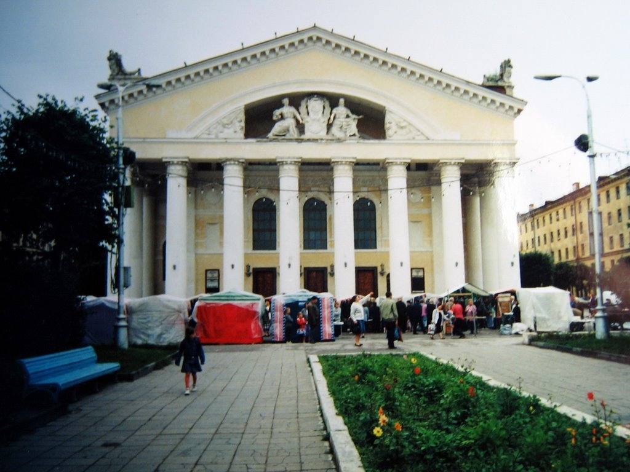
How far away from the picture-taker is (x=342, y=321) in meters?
35.3

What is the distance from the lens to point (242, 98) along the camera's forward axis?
1502 inches

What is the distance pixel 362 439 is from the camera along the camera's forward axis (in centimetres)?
764

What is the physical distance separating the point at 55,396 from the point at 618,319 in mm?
24576

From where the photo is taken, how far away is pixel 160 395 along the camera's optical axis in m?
12.8

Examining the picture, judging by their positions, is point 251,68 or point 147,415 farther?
point 251,68

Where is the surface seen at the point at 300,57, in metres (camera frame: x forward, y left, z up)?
(38.72, 0.85, 10.46)

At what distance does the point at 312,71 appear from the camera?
3875 cm

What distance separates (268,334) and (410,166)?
16041 mm

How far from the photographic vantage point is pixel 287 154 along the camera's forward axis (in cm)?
3762

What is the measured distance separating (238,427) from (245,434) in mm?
534

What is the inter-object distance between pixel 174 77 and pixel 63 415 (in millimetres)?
29360

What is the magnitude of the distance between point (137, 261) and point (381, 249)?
585 inches

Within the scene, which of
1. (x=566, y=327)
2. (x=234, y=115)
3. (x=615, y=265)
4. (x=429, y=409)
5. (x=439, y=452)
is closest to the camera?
(x=439, y=452)

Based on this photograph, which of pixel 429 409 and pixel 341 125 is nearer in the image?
pixel 429 409

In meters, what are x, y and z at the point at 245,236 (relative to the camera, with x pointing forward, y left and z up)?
(41.00, 4.29, -0.06)

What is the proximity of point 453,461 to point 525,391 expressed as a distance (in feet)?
18.8

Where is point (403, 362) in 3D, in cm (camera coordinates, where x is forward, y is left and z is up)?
(1538, -205, -294)

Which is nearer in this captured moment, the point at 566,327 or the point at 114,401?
the point at 114,401

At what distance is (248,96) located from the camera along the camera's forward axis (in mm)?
38219

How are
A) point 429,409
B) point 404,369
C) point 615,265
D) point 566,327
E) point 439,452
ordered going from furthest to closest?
point 566,327
point 615,265
point 404,369
point 429,409
point 439,452

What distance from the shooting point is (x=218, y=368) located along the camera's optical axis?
17.7m

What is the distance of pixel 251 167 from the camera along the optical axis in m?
41.2
